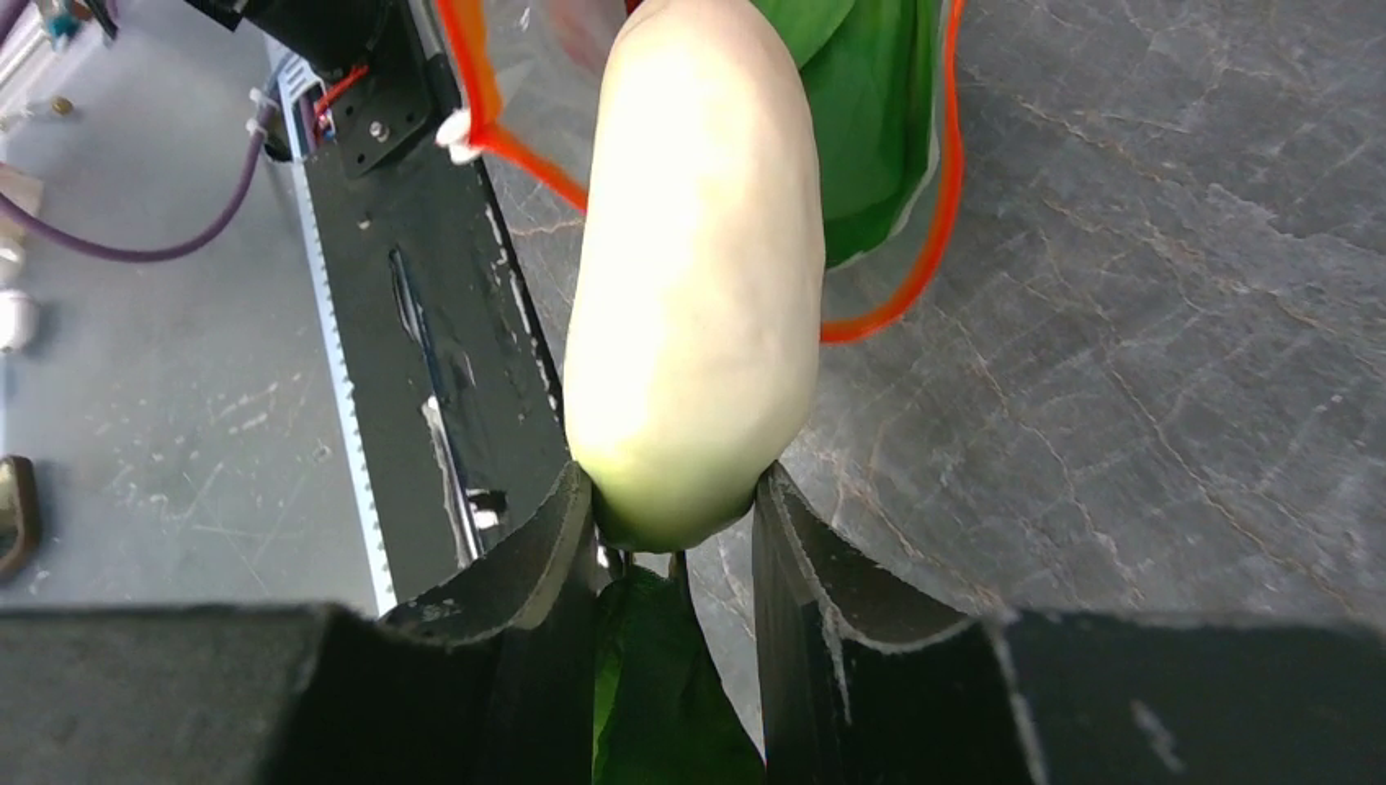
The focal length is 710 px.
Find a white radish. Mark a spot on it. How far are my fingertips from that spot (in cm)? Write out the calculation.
Where the fingertips would meet: at (681, 474), depth ≈ 15.0 cm
White radish: at (690, 363), depth ≈ 12.3 cm
Ahead = object depth − fingertip depth = 12.3 − 15.0 = -2.7 cm
Right of the fingertips ≈ 0.2 cm
Down from the fingertips ≈ -2.2 cm
Total distance = √(ahead² + right² + down²) = √((-2.7)² + 0.2² + (-2.2)²) = 3.5 cm
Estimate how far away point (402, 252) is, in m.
0.384
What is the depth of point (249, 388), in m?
0.420
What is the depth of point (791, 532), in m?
0.102
